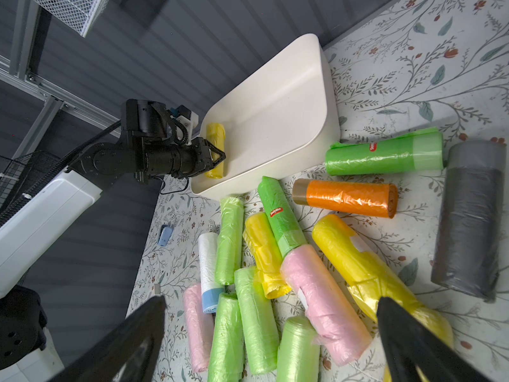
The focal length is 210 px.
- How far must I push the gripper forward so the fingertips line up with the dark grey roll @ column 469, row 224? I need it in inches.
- Estimated 4.3 in.
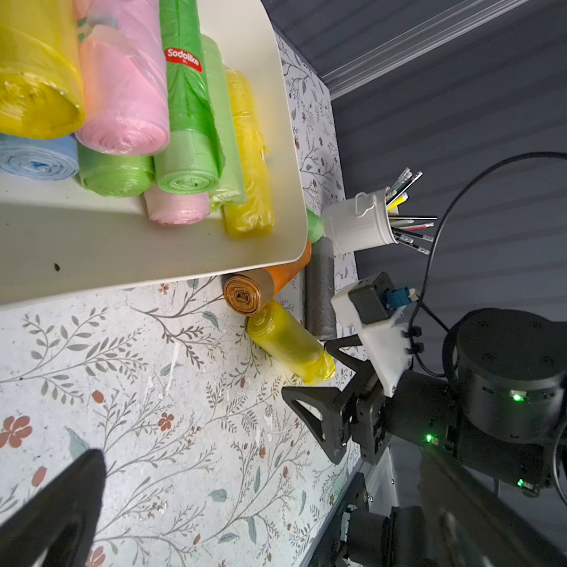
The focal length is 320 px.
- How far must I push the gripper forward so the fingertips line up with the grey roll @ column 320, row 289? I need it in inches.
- Estimated 13.7 in.
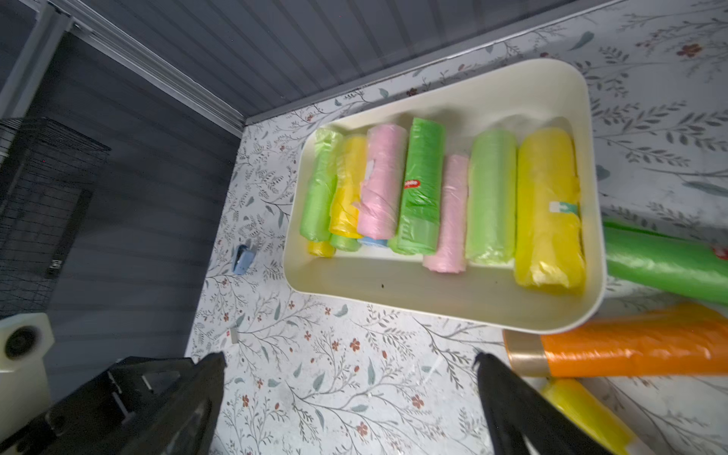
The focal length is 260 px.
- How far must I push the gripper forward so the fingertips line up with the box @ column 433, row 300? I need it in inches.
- Estimated 7.5 in.
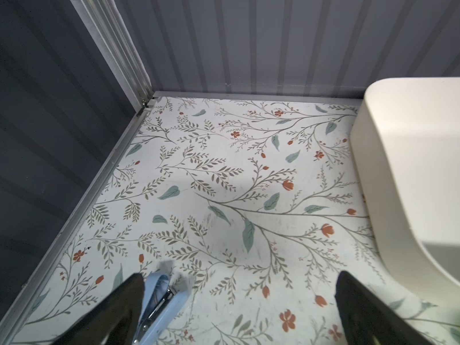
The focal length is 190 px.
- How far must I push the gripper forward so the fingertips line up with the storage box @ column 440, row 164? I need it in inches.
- Estimated 7.2 in.
